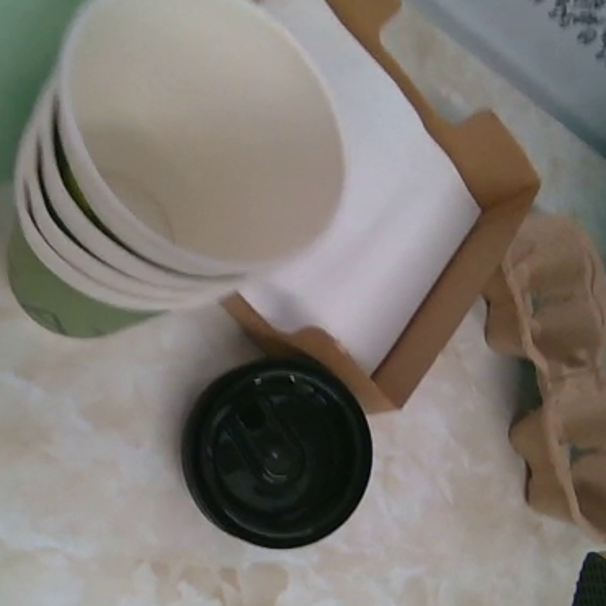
In this picture, how far from the camera is the black lid at <275, 436>?
31.9 centimeters
Should the hand be moved left or right to match up with the cardboard box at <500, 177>?
Right
How far forward along the tool axis does the cardboard box sit relative to the gripper's fingertips?
36.8 centimeters
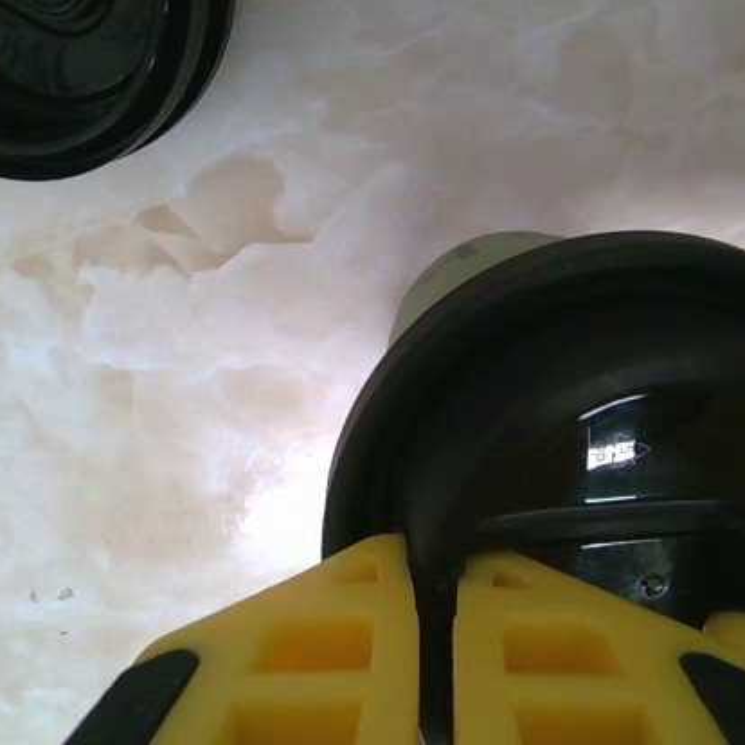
In this picture, how far from the camera is the black lid at <53, 17>?
15.4 centimeters
Should the hand be moved left or right to match up with the black lid at <53, 17>?
Left
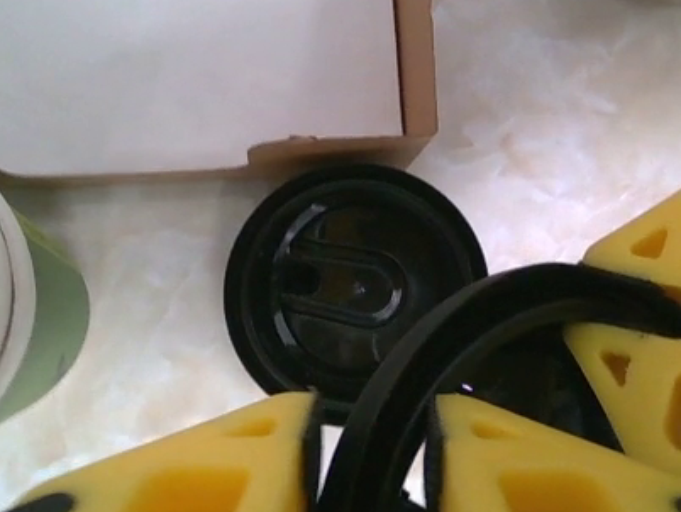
In this picture, how far from the camera is the black lid at <354, 250>?
23.5 centimeters
